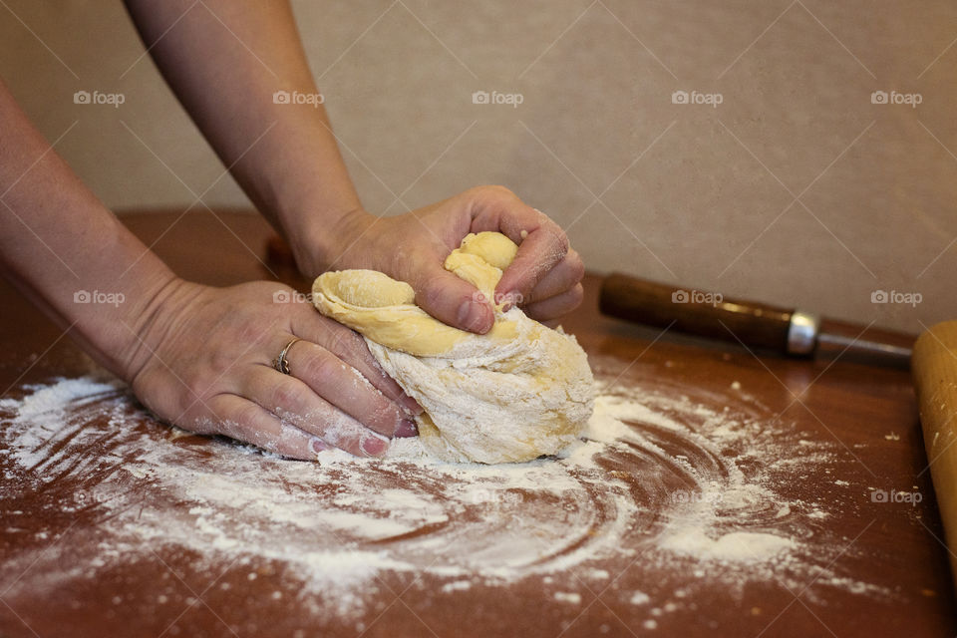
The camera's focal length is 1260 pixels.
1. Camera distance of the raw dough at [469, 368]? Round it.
Maybe 69 cm.
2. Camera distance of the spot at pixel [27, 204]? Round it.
Maybe 70 cm.
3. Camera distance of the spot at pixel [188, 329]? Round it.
Maybe 74 cm.
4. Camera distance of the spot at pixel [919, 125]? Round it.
Maybe 90 cm.
